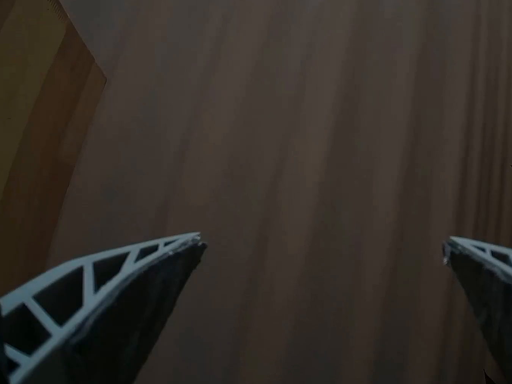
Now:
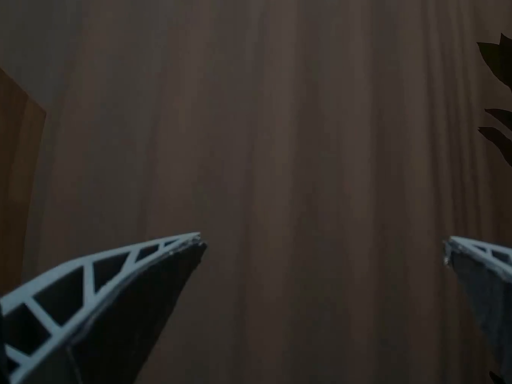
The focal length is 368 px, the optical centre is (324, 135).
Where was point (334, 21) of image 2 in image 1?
[385, 35]
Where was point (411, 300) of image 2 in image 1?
[415, 324]
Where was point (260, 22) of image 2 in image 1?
[313, 25]
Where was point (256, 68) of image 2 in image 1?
[302, 69]
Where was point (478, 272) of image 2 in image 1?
on the gripper
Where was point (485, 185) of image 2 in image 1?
[509, 223]
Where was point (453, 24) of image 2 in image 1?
[503, 56]
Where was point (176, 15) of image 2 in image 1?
[234, 5]
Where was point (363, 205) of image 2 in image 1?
[384, 221]
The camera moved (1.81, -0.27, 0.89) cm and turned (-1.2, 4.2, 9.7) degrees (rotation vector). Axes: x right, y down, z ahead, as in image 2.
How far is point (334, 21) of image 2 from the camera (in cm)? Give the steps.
Match in image 1: (385, 35)
Lens distortion: small
Without the rotation = (385, 35) rotated by (1.2, -4.2, -9.7) degrees = (340, 21)
Disparity in x = 340 − 334 = 6 px, too small to triangulate
Depth by eye ≈ 108.0 cm
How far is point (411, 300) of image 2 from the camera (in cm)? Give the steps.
Match in image 1: (415, 324)
Lens distortion: too large to triangulate
Depth by eye ≈ 90.1 cm
